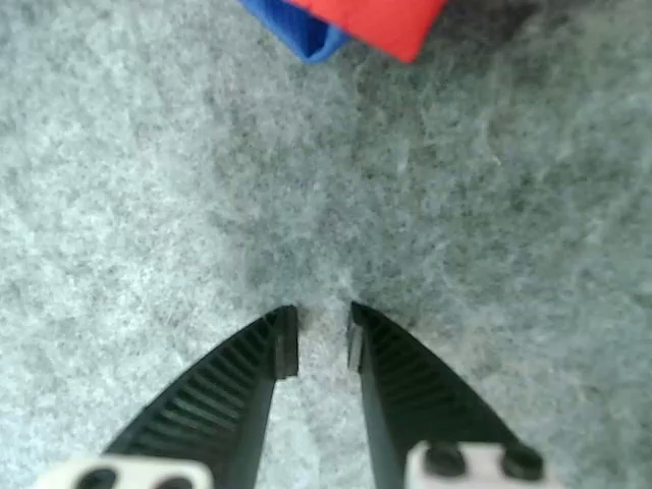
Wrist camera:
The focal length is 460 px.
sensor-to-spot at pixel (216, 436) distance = 87 millimetres
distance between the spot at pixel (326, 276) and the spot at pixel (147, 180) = 60 millimetres
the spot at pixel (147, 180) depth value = 136 millimetres
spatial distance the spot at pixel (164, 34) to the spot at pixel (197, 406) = 92 millimetres
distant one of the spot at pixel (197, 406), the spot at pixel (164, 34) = the spot at pixel (164, 34)
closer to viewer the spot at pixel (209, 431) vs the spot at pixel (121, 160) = the spot at pixel (209, 431)
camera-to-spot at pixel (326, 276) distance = 142 millimetres
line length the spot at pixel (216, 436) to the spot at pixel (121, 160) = 85 millimetres
